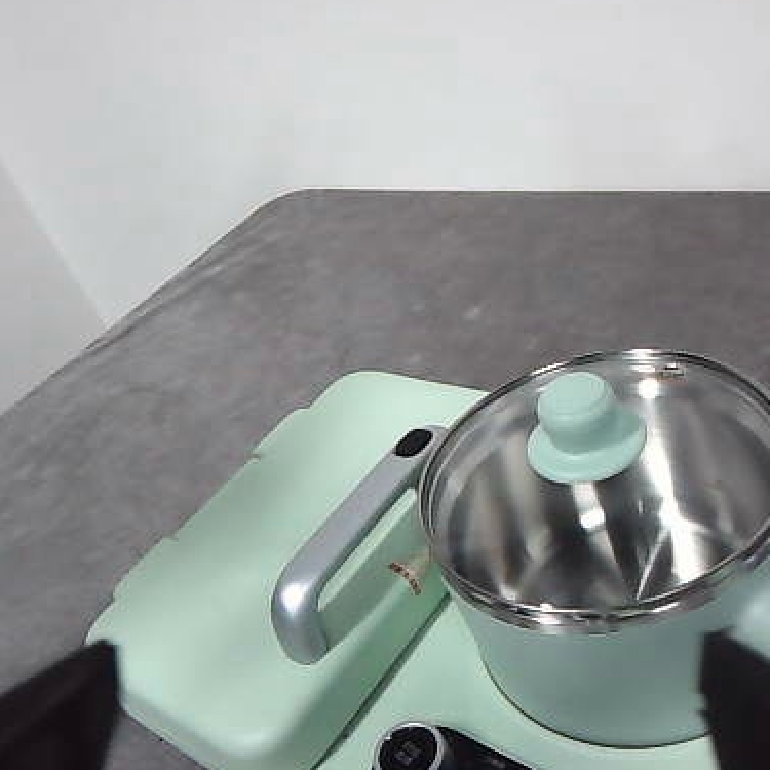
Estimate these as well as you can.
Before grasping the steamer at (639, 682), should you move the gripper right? yes
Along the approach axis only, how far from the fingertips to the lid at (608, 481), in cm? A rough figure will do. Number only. 23
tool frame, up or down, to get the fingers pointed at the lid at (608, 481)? down
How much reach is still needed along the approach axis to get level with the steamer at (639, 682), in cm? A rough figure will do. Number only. 20
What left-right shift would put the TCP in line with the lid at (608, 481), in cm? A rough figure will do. 8 to the right
